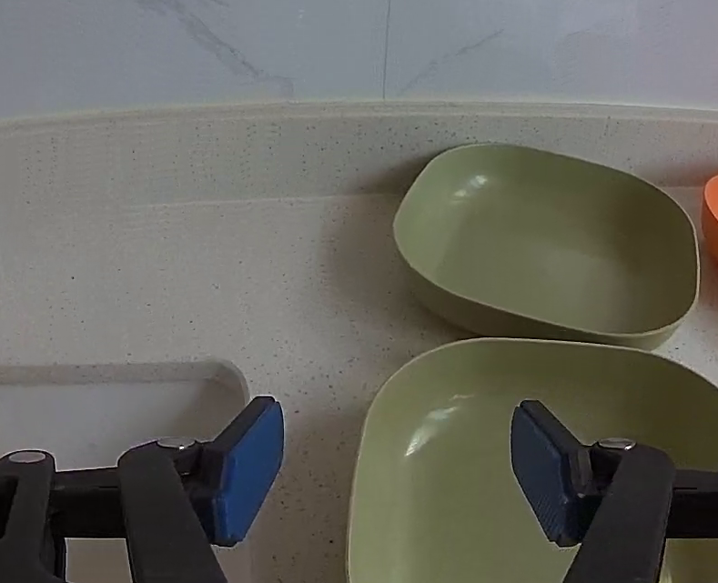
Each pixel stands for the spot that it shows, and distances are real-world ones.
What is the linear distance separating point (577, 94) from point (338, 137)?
0.146 meters

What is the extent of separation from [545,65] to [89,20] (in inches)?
10.01

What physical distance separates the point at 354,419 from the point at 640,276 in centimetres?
17.1

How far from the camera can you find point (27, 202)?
1.167ft

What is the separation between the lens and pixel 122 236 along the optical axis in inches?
13.42

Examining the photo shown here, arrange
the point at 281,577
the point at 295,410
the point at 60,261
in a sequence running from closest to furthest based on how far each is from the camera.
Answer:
the point at 281,577, the point at 295,410, the point at 60,261

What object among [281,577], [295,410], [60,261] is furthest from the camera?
[60,261]

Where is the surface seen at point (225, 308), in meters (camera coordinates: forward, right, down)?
(0.303, -0.061, 0.008)

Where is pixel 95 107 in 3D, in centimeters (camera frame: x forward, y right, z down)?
(34.0, -14.6, -9.9)

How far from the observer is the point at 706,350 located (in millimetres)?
285

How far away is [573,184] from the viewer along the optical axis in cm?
36.3

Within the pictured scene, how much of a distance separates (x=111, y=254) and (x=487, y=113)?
0.217 metres

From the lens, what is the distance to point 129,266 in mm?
323

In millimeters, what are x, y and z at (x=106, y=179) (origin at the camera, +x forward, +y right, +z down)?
(353, -142, -61)

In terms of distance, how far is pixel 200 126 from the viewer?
344 millimetres

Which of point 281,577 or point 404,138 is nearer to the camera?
point 281,577

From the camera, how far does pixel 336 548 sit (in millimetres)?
214

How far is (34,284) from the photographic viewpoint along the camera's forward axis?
1.021ft

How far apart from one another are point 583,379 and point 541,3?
0.710 ft

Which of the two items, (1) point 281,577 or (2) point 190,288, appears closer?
(1) point 281,577

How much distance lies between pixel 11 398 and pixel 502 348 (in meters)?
0.206

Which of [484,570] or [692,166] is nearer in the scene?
[484,570]

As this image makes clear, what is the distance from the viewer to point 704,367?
0.276 metres
